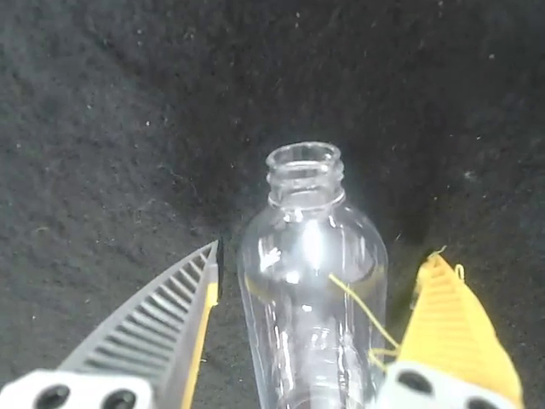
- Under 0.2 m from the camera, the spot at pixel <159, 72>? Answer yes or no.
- yes
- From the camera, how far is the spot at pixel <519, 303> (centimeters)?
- about 13.8 cm
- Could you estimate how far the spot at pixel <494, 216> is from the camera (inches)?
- about 4.9 in
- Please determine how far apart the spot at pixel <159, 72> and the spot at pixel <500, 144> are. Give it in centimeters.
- about 10.2 cm
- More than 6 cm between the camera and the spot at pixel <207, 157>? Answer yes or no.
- yes
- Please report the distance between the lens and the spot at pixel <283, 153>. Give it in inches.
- about 4.6 in
